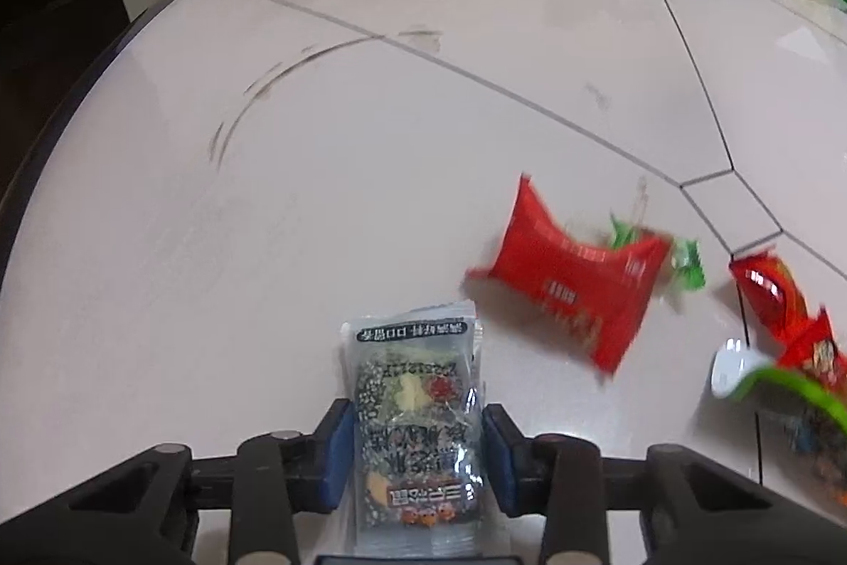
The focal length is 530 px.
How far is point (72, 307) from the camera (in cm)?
19.8
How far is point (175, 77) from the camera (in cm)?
28.9
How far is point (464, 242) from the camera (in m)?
0.217
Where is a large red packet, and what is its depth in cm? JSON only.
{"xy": [597, 292], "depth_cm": 17.1}
